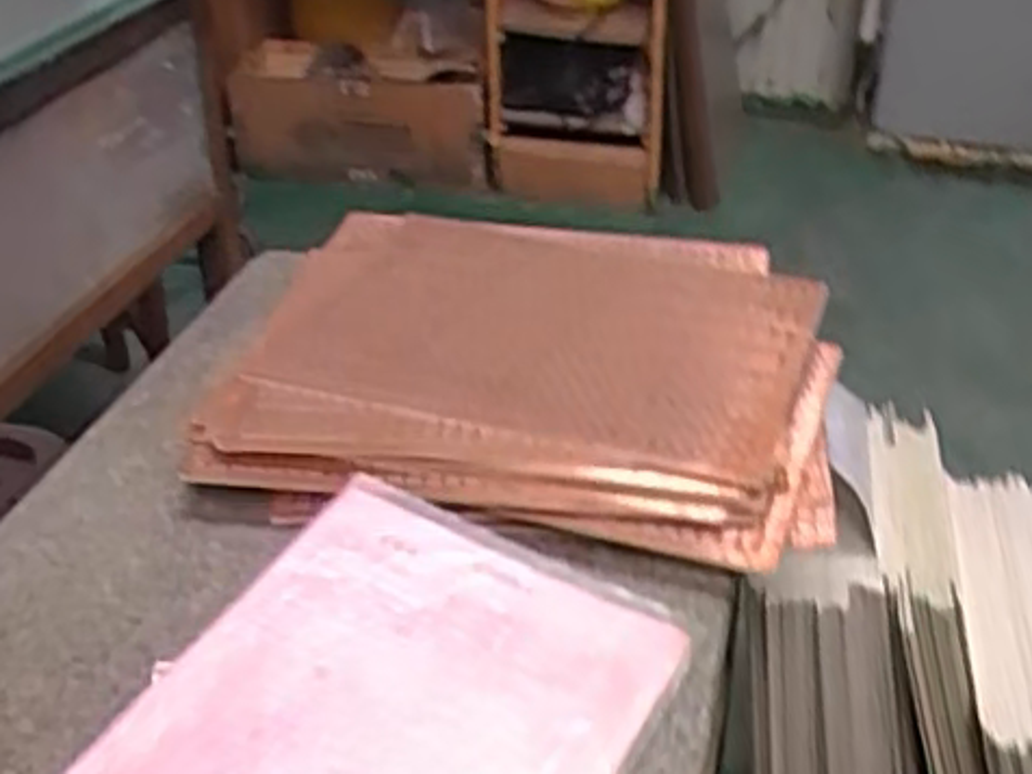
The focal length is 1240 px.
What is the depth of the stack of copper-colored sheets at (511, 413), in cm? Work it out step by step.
Opposite edges: (189, 421), (834, 491)
True size ≈ 43.1 cm
Size in pixels = sqrt((834 - 189)^2 + (491 - 421)^2) = 649 px
Distance from the camera = focal length * true size / size in pixels = 1240 * 43.1 / 649 = 82.3 cm
